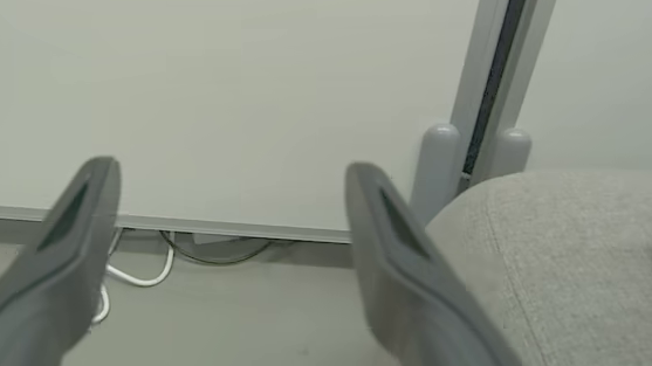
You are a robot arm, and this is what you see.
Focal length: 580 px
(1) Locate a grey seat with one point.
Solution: <604, 363>
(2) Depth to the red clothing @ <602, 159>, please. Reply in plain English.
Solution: No red clothing in view, so I can't say.
